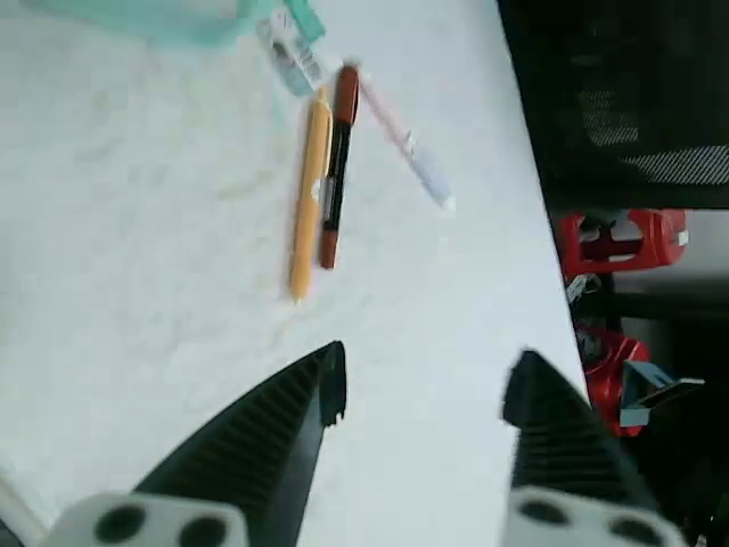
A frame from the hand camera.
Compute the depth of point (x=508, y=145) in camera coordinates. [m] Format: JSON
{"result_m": 0.493}
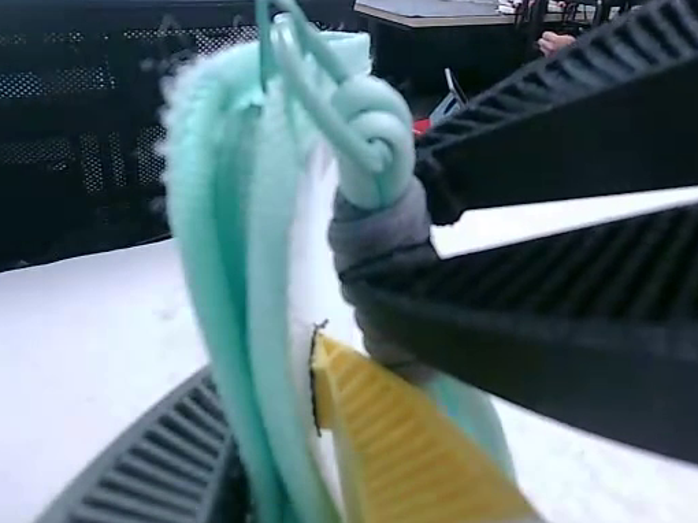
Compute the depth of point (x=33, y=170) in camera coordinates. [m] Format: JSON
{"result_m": 0.530}
